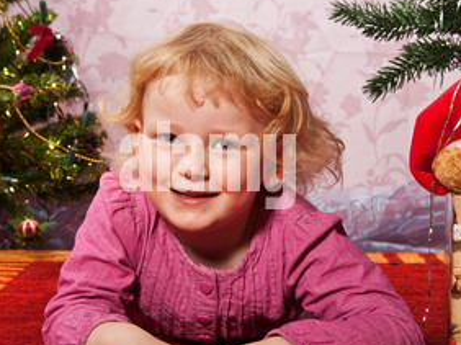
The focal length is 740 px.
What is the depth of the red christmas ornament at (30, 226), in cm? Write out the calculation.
Endpoints: (18, 228), (40, 228)
Physical size ≈ 4.8 cm
Size in the image = 40 - 18 = 22 px
Distance from the camera = focal length * physical size / size in the image = 740 * 4.8 / 22 = 161.5 cm
